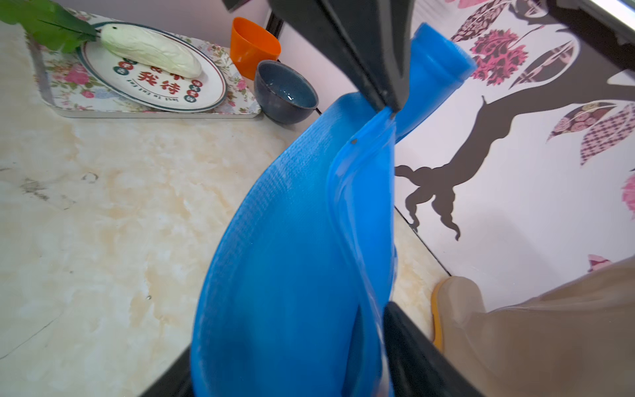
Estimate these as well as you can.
Query: What's the camera depth reading for the point at 442,305? Answer in mm. Answer in a sentence.
Result: Relative to the camera, the point at 442,305 sits at a depth of 390 mm.
Query: In terms of depth, which comes first from the camera: the point at 64,373 or the point at 244,25? Answer in a sentence.
Result: The point at 64,373 and the point at 244,25 differ in depth, and the closer of them is the point at 64,373.
Query: Estimate how far from the lens the point at 442,207 is. Answer in mm. Answer in a sentence.
Result: Along the camera's viewing axis, the point at 442,207 is 513 mm out.
Query: How much extra distance from the camera does the point at 75,186 have compared with the point at 46,307? Answer in mm. Answer in a sentence.
Result: Along the optical axis, the point at 75,186 is offset behind the point at 46,307 by 55 mm.
